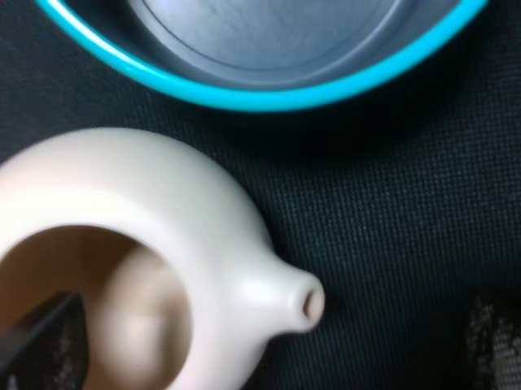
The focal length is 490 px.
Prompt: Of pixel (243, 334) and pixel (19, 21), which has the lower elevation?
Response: pixel (19, 21)

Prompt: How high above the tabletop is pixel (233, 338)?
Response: 5.5 cm

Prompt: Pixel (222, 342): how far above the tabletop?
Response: 5.6 cm

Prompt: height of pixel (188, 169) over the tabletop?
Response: 4.1 cm

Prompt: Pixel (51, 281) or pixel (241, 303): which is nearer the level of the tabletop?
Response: pixel (51, 281)

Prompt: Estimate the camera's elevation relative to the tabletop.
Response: 16.9 cm

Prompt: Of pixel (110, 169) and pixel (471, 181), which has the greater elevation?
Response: pixel (110, 169)

